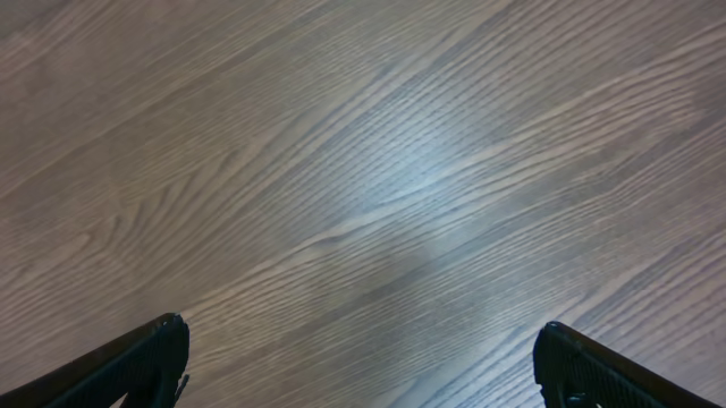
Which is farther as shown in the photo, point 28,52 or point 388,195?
point 28,52

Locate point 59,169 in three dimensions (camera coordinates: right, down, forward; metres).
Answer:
(-0.336, -0.039, 0.401)

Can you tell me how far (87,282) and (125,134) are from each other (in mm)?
163

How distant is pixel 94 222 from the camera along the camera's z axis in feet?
1.29

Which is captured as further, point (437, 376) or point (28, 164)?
point (28, 164)

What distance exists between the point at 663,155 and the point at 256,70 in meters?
0.41

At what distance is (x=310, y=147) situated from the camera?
0.37 m

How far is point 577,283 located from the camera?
1.111 feet

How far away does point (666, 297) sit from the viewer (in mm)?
330

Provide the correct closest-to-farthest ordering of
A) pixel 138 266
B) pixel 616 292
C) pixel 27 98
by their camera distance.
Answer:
pixel 616 292 < pixel 138 266 < pixel 27 98

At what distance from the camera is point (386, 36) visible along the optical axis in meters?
0.38

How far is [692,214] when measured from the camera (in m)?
0.33

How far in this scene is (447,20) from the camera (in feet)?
1.21

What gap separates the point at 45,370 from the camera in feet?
1.26

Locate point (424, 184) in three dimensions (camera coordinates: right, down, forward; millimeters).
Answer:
(59, -20, 360)

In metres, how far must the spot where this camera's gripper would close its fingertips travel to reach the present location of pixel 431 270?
0.27

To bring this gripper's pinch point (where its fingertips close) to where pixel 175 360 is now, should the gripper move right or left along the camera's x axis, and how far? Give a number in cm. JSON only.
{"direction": "left", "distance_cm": 4.6}

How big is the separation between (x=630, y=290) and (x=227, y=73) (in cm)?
44.9

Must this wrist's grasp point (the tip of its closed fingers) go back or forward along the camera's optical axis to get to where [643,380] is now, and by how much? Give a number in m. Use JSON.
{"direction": "back", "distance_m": 0.032}

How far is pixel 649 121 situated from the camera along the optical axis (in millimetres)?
343

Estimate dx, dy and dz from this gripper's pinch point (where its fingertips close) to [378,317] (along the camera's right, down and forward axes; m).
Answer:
(0.014, 0.075, 0.259)

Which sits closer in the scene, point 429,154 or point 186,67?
point 429,154

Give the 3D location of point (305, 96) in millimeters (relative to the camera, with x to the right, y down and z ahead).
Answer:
(-60, -111, 379)

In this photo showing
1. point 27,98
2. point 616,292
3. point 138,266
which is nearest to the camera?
point 616,292

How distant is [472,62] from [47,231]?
48.5 centimetres

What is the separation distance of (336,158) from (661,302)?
32.9 cm

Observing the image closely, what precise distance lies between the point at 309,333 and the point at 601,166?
322mm
